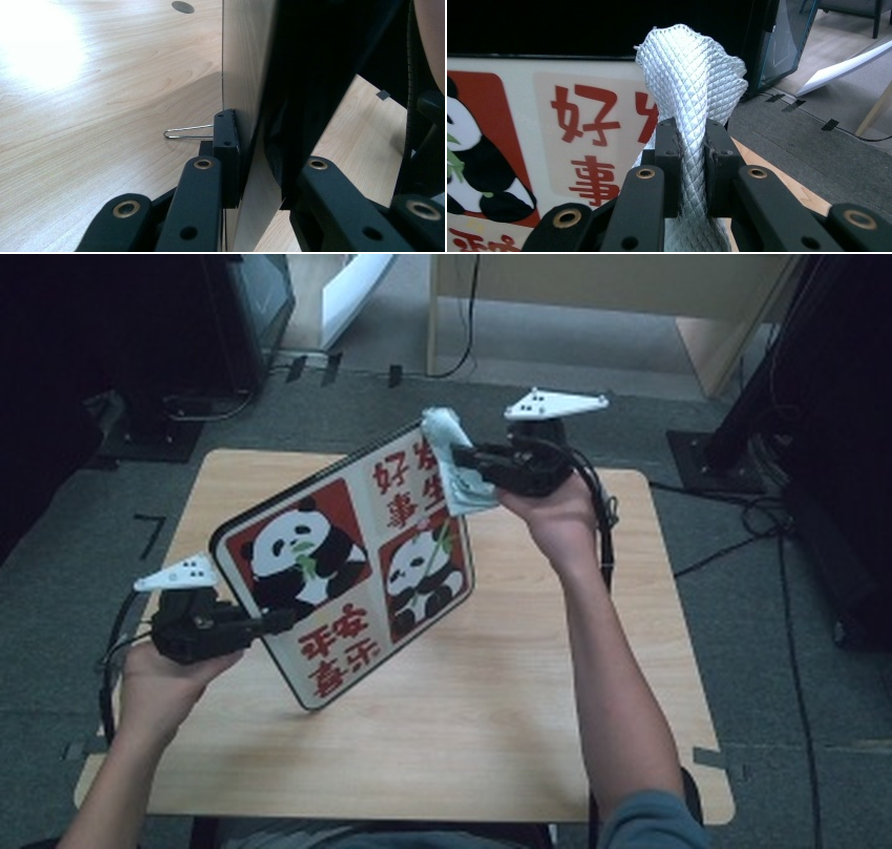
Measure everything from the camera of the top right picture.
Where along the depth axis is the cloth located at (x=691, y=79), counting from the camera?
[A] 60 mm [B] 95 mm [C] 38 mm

B

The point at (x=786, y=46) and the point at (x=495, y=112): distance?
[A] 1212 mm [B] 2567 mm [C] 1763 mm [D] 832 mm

C

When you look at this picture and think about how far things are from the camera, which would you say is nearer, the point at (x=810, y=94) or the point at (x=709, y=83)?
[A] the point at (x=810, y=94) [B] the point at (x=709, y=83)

B

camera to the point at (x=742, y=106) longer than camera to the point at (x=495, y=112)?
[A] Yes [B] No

A

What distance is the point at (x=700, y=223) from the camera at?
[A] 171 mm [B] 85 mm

B

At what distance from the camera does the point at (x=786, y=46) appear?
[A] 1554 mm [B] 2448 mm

A

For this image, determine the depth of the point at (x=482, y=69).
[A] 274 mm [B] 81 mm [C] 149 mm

C

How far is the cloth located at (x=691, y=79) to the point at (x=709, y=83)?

12 mm

